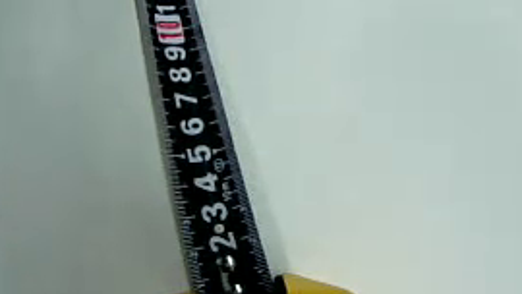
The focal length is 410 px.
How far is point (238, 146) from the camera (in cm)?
14.6
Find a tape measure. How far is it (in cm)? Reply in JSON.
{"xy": [223, 250], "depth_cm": 11.6}
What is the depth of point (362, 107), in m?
0.148
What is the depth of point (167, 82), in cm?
14.3
